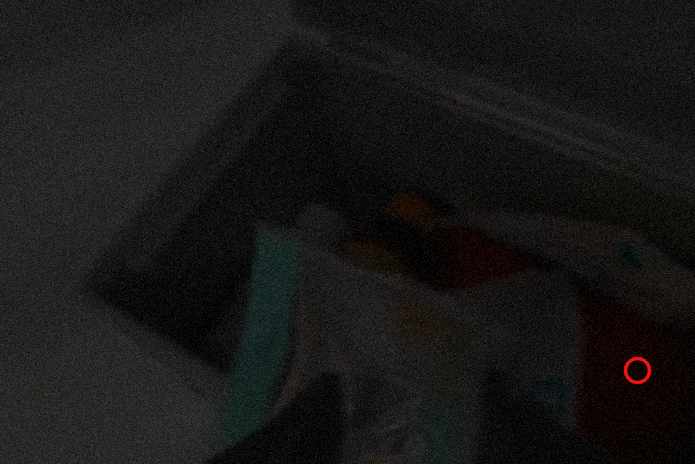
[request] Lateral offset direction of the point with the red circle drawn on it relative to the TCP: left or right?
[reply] right
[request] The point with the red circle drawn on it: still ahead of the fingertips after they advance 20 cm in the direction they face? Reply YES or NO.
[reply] NO
